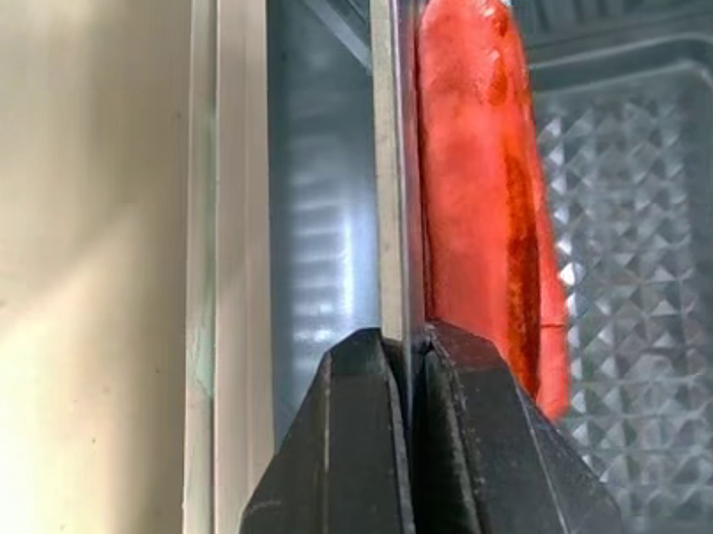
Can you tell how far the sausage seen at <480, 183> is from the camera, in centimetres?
10.2

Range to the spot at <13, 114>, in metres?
0.185

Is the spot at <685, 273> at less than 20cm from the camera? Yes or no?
No

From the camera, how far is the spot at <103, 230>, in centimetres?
20.3

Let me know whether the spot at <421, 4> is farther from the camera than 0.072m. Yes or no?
Yes

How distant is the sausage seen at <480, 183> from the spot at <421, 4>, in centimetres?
3.5

